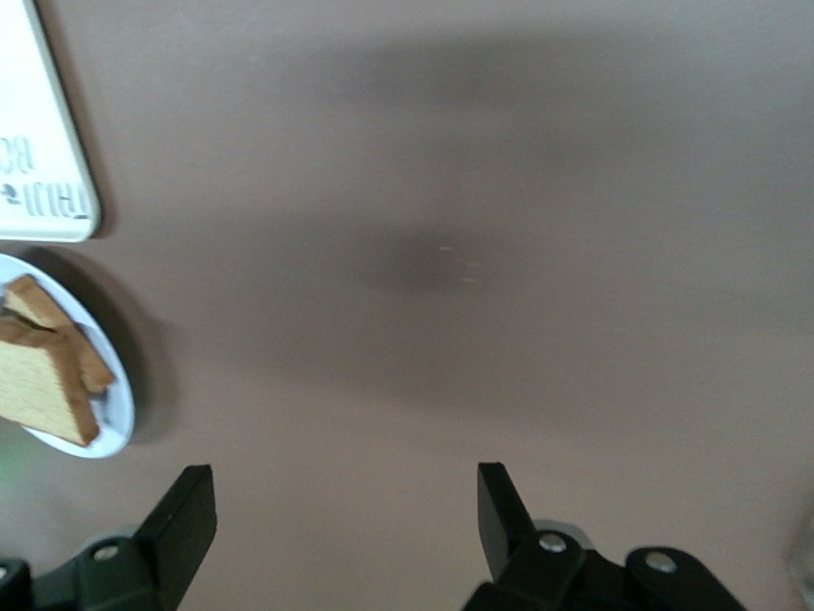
Query: What left-right shift would put the TCP in line with the slice seen at (29, 301)? A rough figure will do. Answer in a sentence.
Result: Seen from the wrist camera, the slice seen at (29, 301) is offset from the fingertips by 27 cm to the left.
Query: Which vertical adjustment, up or down in the camera picture, aims the jaws straight at the slice seen at (29, 301)? Answer in a sentence.
Result: In the gripper's camera frame, the direction toward the slice seen at (29, 301) is up.
Query: How far forward until the jaws are level with the slice seen at (29, 301)? A rough figure will do. Answer in a sentence.
Result: The approach depth from the fingertips to the slice seen at (29, 301) is about 27 cm.
